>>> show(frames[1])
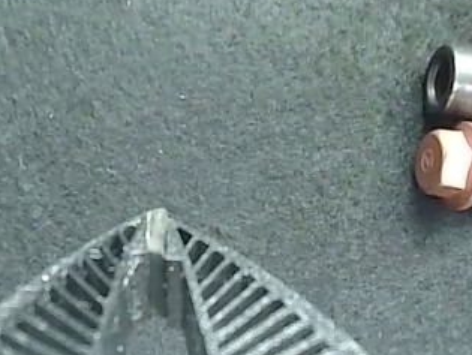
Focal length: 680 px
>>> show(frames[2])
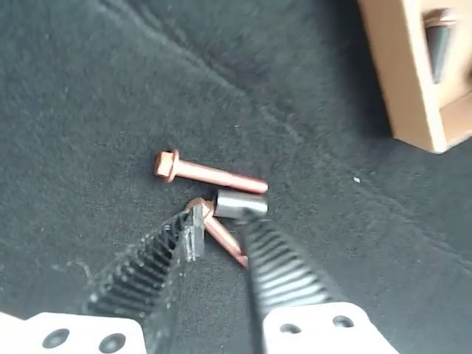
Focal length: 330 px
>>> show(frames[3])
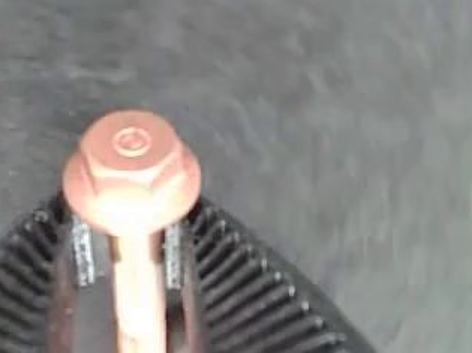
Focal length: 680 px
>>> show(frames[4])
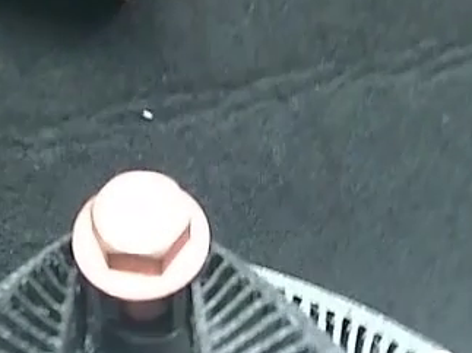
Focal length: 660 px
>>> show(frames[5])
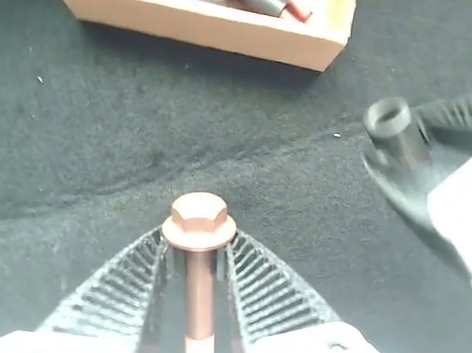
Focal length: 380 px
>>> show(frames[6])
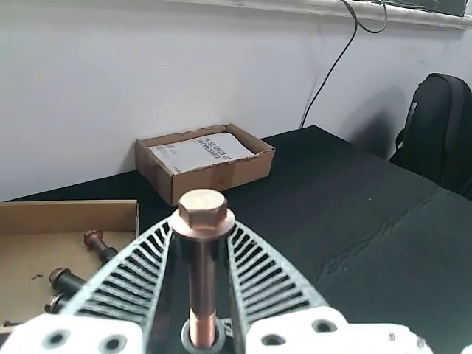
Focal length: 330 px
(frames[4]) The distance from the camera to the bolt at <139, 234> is 11.5 cm.
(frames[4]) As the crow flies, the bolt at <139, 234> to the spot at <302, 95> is 15.5 cm.
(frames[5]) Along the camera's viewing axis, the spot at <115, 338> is 8.2 cm out.
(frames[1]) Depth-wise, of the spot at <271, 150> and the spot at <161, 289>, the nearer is the spot at <161, 289>.
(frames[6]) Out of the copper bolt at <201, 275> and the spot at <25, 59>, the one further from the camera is the spot at <25, 59>.
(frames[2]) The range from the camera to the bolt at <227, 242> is 22.4 cm.
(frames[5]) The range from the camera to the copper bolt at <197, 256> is 12.1 cm.
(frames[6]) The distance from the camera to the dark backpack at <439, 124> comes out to 104.9 cm.
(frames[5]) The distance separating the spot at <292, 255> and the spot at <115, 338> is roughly 15.9 cm.
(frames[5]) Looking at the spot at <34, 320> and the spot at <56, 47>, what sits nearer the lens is the spot at <34, 320>.
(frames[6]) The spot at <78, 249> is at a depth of 45.9 cm.
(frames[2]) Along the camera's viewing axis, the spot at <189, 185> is 22.2 cm out.
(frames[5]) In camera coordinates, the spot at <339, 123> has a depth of 24.8 cm.
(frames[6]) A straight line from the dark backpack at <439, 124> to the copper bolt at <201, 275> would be 114.5 cm long.
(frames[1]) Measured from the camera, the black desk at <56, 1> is 19.0 cm away.
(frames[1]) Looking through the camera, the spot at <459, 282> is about 17.7 cm away.
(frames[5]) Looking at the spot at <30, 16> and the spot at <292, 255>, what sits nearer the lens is the spot at <292, 255>.
